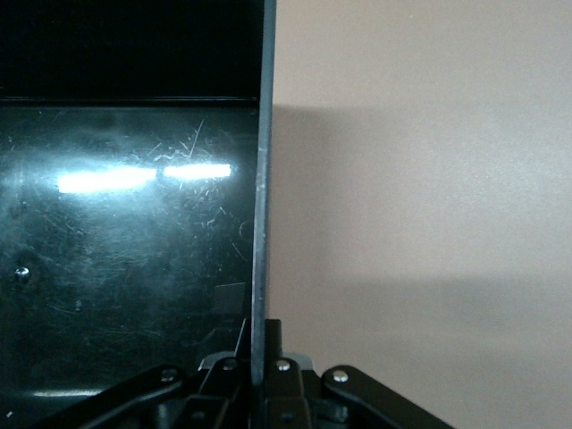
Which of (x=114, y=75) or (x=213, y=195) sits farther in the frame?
(x=213, y=195)

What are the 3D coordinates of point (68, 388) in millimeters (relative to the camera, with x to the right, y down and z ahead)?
(-138, 109, 216)

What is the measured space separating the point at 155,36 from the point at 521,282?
24.1cm

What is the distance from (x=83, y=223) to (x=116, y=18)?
13.6cm

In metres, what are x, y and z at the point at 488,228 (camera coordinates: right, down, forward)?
(0.124, 0.008, 0.212)

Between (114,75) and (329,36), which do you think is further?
(329,36)

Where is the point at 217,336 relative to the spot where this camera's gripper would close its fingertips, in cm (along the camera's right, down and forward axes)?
(-3.3, 1.6, 5.3)

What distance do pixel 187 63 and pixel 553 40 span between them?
22.7 cm

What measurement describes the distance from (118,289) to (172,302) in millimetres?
35

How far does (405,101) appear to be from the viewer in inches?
8.55

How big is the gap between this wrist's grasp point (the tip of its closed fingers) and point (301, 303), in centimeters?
5.1

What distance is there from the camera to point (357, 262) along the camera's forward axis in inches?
8.35

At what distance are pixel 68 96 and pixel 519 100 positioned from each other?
0.933 ft

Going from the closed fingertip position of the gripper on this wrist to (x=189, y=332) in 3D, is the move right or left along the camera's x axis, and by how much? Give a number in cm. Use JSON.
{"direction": "left", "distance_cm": 5.2}

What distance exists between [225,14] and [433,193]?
0.154 meters

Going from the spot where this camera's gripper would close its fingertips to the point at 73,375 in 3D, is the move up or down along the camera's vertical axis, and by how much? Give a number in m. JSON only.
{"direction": "down", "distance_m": 0.041}

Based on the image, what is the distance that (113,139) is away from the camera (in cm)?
22.2

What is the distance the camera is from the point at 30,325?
8.58 inches

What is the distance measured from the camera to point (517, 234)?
212 millimetres

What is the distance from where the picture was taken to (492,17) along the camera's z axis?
219 mm

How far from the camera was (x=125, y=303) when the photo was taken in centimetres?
21.8

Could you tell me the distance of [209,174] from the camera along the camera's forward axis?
22.0cm

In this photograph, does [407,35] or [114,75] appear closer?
[114,75]

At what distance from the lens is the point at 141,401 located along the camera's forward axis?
99 millimetres

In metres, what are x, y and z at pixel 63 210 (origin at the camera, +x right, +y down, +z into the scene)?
(-0.145, -0.003, 0.221)
